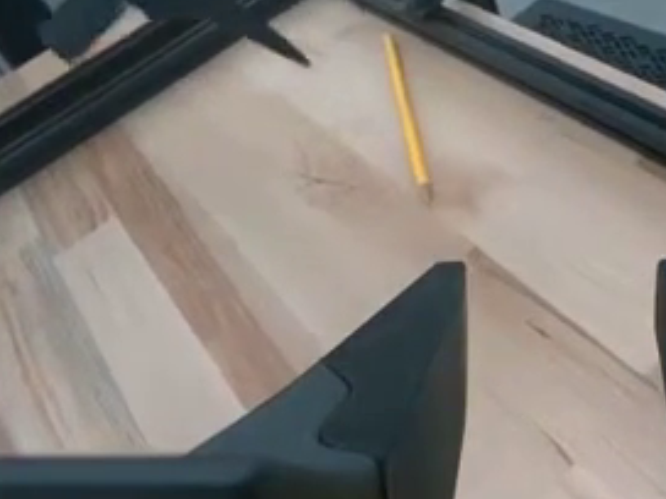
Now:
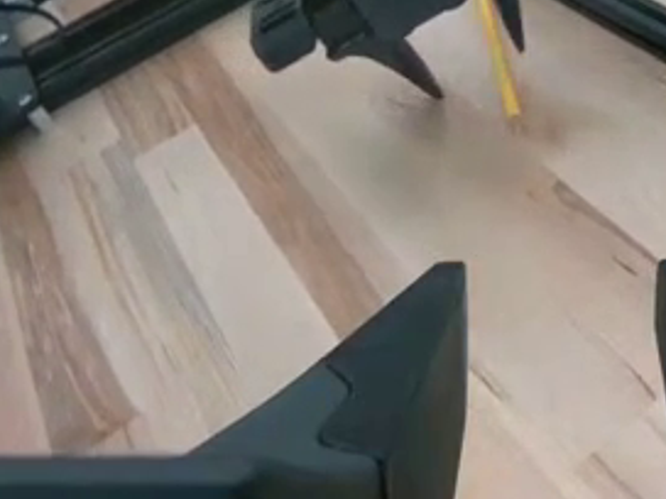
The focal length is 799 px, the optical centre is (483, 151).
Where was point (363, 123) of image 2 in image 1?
[279, 201]
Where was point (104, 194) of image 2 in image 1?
[23, 296]
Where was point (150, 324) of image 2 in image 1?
[70, 430]
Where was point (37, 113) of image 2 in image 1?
out of view
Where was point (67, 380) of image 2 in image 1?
out of view
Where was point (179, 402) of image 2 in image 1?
out of view
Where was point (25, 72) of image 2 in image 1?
out of view
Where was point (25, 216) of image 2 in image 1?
out of view
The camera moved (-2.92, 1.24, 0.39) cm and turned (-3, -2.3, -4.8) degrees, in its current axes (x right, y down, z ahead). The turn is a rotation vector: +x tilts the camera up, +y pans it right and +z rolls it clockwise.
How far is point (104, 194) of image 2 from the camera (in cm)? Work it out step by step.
Same point in image 1: (23, 296)
Lens distortion: small
With the camera's turn undone = (23, 296) rotated by (3, 2.3, 4.8) degrees = (59, 214)
Disparity in x = 59 - 104 = -45 px
Pixels from centre = 59 - 483 = -424 px
Depth = (focal length * move right - pixels from centre * move ahead) / disparity = (799 * (-2.92) - (-424) * 0.39) / (-45) = (-2333.08 - (-165.36)) / (-45) = -2167.72 / (-45) = 48.2 cm
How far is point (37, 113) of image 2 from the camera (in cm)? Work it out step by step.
Same point in image 1: out of view, so can't triangulate
Depth by eye ≈ 53.6 cm
